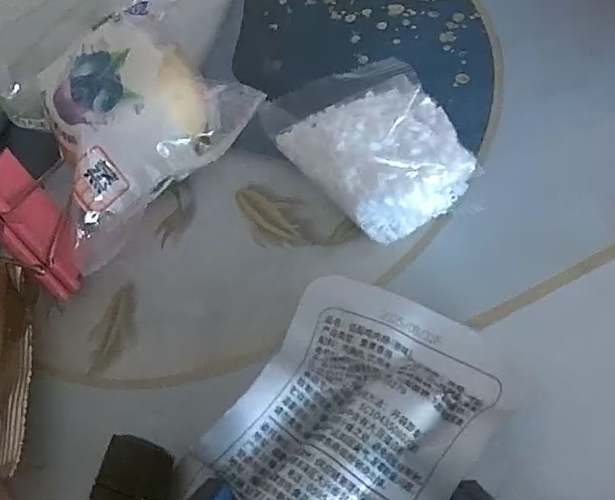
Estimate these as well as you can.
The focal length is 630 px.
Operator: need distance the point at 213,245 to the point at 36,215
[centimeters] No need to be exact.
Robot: ~6 cm
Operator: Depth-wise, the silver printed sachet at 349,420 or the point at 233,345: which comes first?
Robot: The silver printed sachet at 349,420
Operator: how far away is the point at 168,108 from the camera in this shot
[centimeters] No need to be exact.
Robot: ~19 cm
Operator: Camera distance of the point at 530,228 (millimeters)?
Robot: ~187 mm
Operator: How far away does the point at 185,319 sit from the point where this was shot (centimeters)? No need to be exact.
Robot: ~21 cm
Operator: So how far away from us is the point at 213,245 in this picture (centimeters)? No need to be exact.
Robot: ~22 cm
